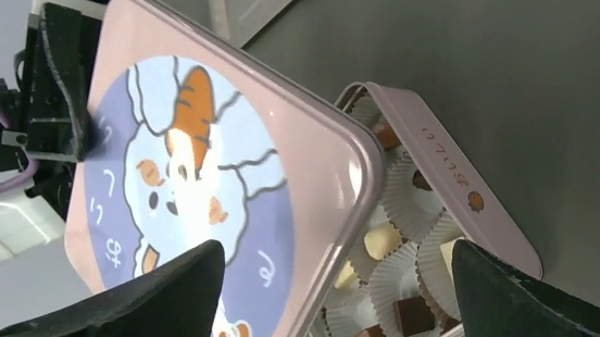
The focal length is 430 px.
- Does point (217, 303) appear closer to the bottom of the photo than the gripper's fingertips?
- yes
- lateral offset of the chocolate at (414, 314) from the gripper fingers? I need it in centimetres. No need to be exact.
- right by 5 cm
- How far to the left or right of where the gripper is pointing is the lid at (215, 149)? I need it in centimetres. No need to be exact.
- left by 6 cm
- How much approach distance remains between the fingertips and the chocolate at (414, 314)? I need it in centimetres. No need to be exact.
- approx. 5 cm
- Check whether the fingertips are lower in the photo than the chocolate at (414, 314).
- no
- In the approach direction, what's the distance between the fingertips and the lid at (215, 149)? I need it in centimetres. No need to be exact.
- approx. 6 cm
